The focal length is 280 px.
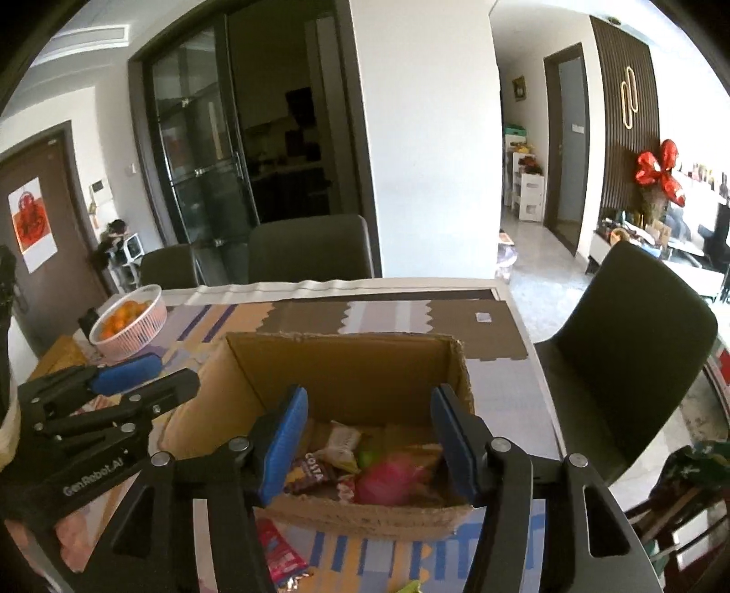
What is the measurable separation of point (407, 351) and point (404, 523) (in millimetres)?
142

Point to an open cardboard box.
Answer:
[346, 365]

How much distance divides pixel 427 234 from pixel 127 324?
124.6 cm

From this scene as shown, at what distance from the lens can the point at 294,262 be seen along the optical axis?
747 mm

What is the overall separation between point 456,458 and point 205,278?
2215 mm

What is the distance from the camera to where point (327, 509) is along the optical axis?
0.133 meters

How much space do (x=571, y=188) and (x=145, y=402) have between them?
355.6cm

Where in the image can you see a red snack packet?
[278,551]

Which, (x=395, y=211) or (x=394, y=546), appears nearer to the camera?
(x=394, y=546)

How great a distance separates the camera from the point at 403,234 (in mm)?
1314

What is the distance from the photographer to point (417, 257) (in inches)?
54.07

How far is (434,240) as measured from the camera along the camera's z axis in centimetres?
130.6

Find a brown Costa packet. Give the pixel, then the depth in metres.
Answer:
[315, 475], 0.256 metres

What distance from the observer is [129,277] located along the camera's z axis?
1.590 meters

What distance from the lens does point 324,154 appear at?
137.0 centimetres

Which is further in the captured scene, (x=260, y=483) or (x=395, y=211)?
(x=395, y=211)

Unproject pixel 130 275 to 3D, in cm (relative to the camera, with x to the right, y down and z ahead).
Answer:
(-184.2, -30.1, 157.8)

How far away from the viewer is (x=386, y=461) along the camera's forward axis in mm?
249

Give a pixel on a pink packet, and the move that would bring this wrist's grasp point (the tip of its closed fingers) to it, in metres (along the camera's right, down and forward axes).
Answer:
(392,477), offset (0.020, 0.116, 0.102)

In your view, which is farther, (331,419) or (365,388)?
(331,419)

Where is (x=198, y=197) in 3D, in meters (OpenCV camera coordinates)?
(-1.123, -0.768, 1.491)
